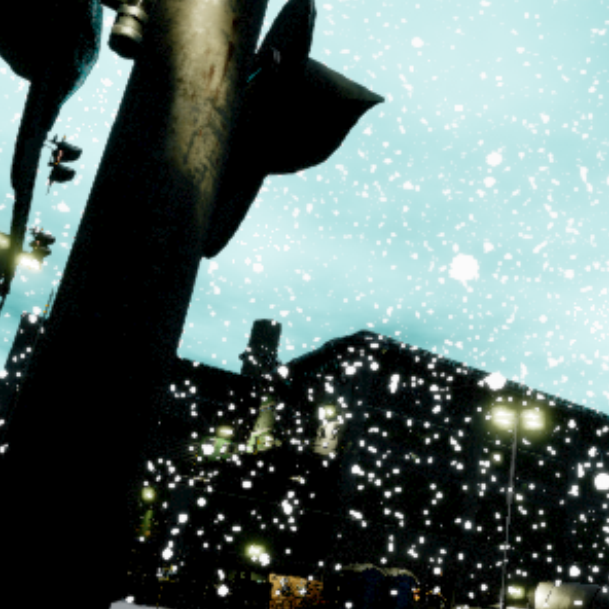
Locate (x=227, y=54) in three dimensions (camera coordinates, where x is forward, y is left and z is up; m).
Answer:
(1.13, 0.11, 0.40)

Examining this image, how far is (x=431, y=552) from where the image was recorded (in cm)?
3401

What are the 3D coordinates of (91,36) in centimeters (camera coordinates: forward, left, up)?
(169, 48, 62)

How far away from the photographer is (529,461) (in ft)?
126

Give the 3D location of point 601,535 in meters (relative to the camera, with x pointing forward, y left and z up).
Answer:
(39.31, -19.35, -15.13)

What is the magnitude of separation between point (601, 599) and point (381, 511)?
1213cm

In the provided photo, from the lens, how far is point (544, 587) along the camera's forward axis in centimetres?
3469

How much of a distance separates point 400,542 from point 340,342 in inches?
433

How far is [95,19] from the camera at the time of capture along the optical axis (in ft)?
5.58

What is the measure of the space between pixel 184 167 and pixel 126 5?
101cm

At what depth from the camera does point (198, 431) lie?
155 ft

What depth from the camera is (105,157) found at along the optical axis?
105 centimetres

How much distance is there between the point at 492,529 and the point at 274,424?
1588 centimetres

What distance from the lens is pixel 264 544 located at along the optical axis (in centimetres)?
3064

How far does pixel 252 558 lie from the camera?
2844 centimetres

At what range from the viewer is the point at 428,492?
3497cm
